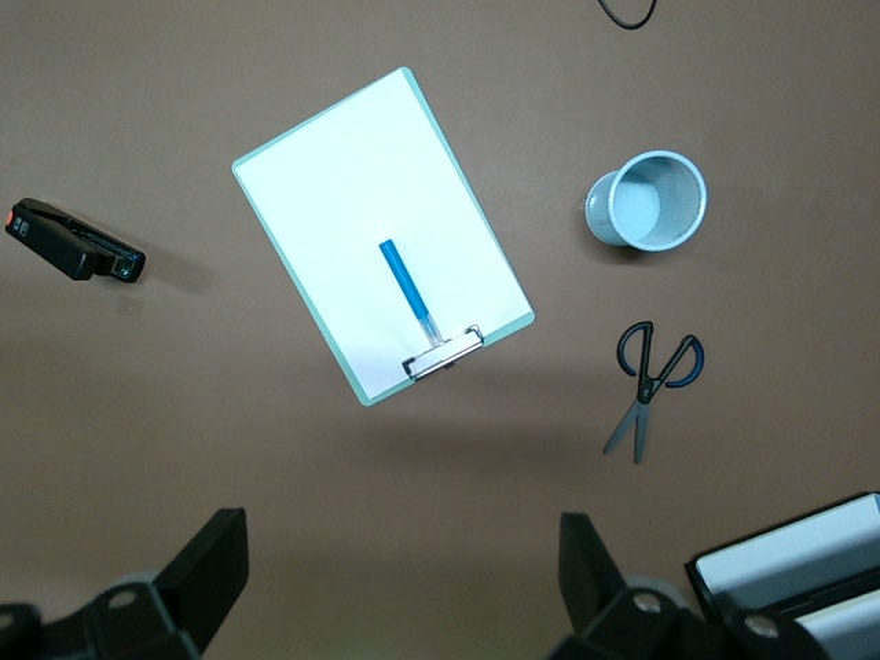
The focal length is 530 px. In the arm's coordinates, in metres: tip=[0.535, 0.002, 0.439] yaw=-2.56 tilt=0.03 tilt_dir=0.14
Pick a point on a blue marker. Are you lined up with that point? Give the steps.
Blue marker: pixel (389, 250)
Where the gripper would land: (441, 346)
Gap right in the image ≈ -0.055 m
Gap up in the image ≈ 0.106 m
Image right, in the arm's axes = (cos(yaw), sin(yaw)) = (cos(-2.56), sin(-2.56)) = (-0.836, -0.549)
Image up, in the arm's axes = (-sin(yaw), cos(yaw)) = (0.549, -0.836)
Move = gap right × image right + gap up × image up = -0.055 × (-0.836, -0.549) + 0.106 × (0.549, -0.836) = (0.104, -0.058) m
Goal = tip + move = (0.535, 0.002) + (0.104, -0.058) = (0.639, -0.056) m
Length of the move = √(0.104² + (-0.058)²) = 0.119 m
Lined up (within 0.02 m)? 0.119 ≥ 0.02, so no
